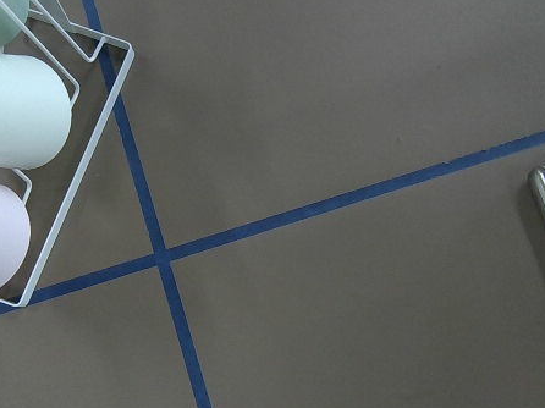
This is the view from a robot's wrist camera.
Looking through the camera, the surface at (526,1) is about 488 millimetres away.
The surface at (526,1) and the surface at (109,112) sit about 355 millimetres from each other.
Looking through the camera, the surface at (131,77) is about 464 millimetres away.
